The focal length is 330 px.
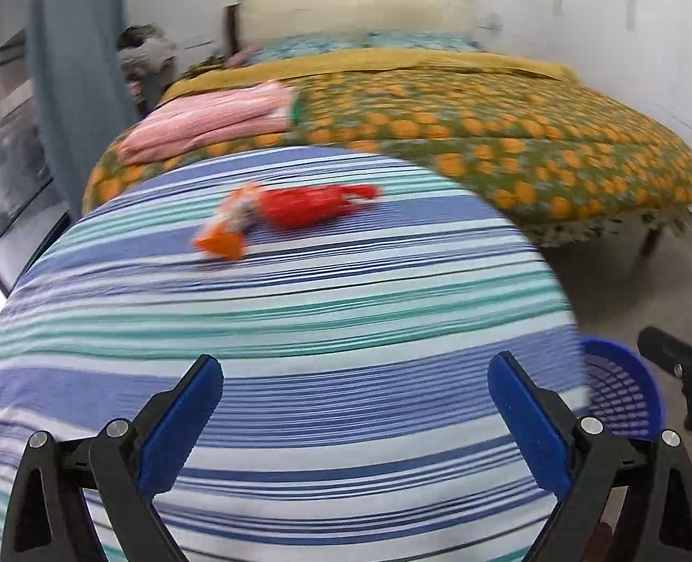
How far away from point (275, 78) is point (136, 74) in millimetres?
1408

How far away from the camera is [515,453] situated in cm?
15.5

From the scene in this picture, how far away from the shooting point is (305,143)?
52.0cm

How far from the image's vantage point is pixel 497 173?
518mm

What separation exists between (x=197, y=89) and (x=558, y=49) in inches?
96.66

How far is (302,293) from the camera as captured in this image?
0.265 metres

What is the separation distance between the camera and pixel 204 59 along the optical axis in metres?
1.862

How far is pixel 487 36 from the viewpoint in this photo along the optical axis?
6.212 ft

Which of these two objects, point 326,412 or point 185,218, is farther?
point 185,218

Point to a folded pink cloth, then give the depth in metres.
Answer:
[211, 121], 0.507 metres

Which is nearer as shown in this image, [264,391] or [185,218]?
[264,391]

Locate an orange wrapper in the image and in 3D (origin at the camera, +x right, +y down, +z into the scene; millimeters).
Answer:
[222,236], at (-113, -40, 286)

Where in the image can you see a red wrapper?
[312, 206]

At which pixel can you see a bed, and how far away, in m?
(492, 135), 0.535 m

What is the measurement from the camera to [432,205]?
1.153ft

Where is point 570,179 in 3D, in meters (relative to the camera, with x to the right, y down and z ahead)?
(0.445, -0.199, 0.521)

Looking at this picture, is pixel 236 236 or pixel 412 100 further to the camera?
pixel 412 100

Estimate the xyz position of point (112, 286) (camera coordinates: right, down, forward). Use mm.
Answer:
(-247, 8, 286)

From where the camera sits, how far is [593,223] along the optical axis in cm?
68.6

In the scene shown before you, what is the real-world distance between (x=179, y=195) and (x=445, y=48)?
192.8cm

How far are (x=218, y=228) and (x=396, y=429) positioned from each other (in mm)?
230
